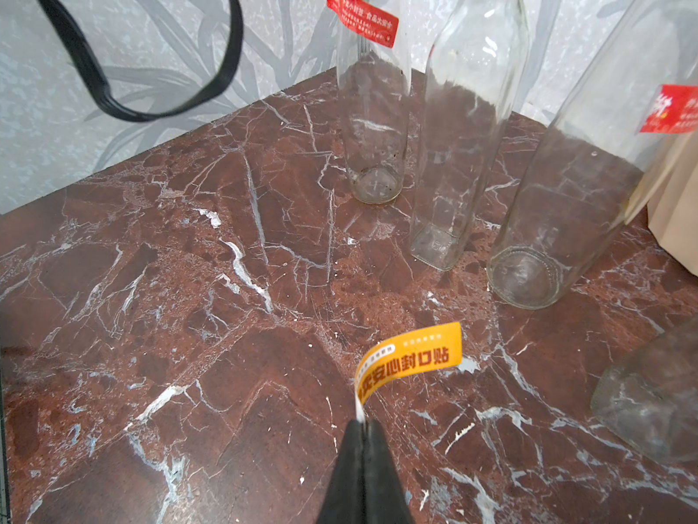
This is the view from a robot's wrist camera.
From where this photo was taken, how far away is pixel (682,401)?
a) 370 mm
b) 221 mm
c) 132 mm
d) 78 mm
b
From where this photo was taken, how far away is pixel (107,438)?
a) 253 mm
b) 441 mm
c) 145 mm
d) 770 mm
a
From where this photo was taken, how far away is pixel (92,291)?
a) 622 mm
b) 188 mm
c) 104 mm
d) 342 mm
d
